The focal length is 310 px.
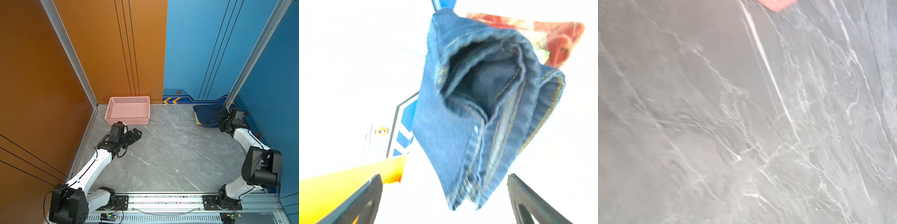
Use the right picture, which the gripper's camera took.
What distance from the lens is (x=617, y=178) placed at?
0.701 ft

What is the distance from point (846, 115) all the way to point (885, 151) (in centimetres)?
8.3

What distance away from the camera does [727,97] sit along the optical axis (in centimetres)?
26.6

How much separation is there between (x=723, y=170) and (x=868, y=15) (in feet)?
0.901

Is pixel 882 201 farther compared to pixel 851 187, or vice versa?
pixel 882 201

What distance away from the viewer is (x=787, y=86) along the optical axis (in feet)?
0.992

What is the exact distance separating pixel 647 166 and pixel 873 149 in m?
0.261

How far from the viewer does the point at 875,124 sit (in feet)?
1.214

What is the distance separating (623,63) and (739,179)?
116 millimetres

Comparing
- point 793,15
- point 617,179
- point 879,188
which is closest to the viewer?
point 617,179

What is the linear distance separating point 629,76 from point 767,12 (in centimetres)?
13.8

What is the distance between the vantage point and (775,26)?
30.6 centimetres

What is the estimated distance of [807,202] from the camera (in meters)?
0.294

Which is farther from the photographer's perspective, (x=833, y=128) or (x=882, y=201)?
(x=882, y=201)

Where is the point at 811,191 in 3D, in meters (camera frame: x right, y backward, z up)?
(0.065, -0.298, -0.074)

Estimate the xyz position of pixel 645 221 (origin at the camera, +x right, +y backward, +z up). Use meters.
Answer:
(-0.067, -0.217, -0.071)

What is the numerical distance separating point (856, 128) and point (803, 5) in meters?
0.140

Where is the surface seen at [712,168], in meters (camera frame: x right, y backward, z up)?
(-0.025, -0.249, -0.043)

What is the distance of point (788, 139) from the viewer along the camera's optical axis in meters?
0.293

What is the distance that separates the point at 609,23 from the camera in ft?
0.749

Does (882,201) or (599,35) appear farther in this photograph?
(882,201)

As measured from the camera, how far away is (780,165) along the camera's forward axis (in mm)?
284

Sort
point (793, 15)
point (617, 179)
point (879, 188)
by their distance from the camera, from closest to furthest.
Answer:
point (617, 179), point (793, 15), point (879, 188)
